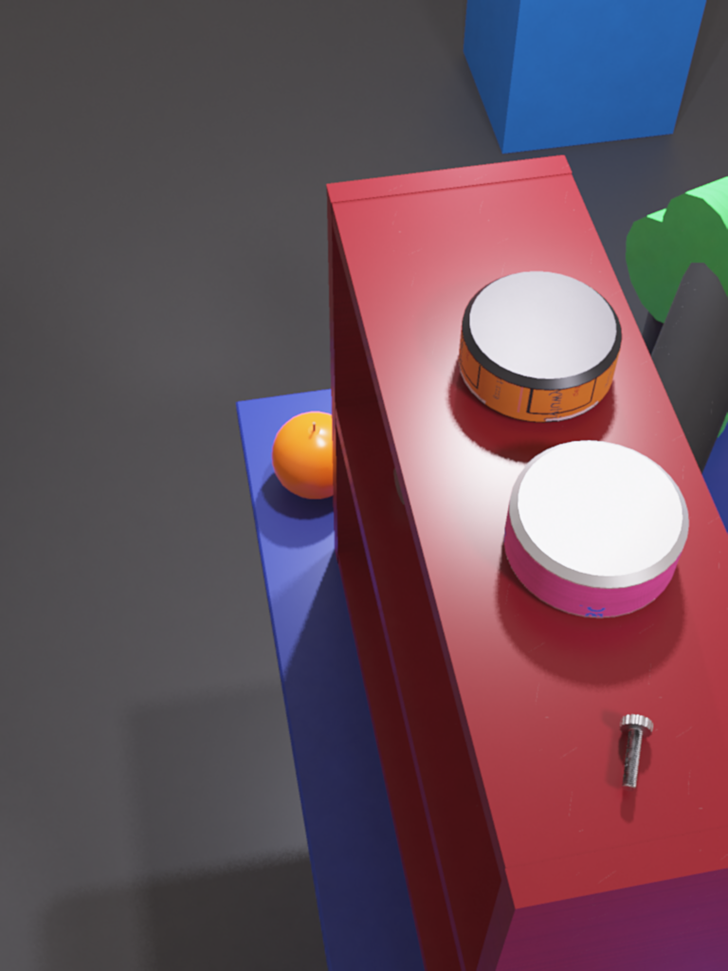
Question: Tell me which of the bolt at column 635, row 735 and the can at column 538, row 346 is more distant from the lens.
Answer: can

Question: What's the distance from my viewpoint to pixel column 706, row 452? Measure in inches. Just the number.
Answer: 39.4

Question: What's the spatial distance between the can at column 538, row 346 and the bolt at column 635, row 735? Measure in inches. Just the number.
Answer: 8.3

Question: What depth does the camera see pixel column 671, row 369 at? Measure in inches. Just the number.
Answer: 38.8

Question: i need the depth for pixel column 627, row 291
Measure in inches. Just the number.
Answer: 87.5

